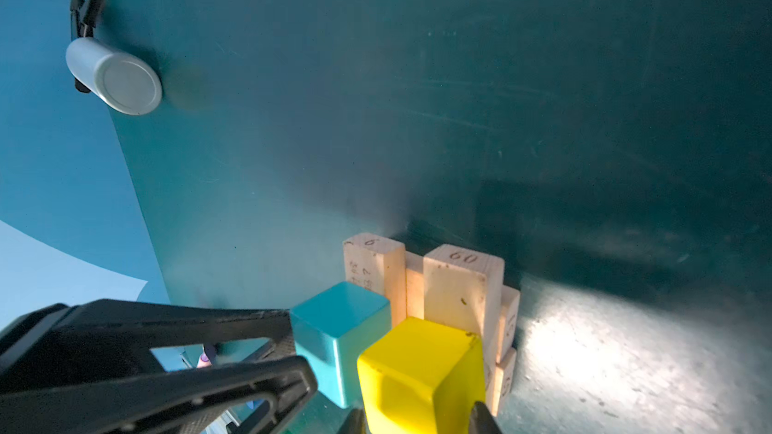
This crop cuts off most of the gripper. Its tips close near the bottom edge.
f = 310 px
Could you work out the full three-part move from my fingertips to the yellow cube at (418, 370) in centimetres?
right by 0.4, up by 1.6, forward by 0.4

which direction should the robot hand go, and how much, to face the teal cube at (342, 323) straight on
Use centimetres.
left by 2.3, up by 1.2

if the hand moves 7 centimeters straight ahead, does it still fall short of the teal cube at (342, 323)
True or false?
false

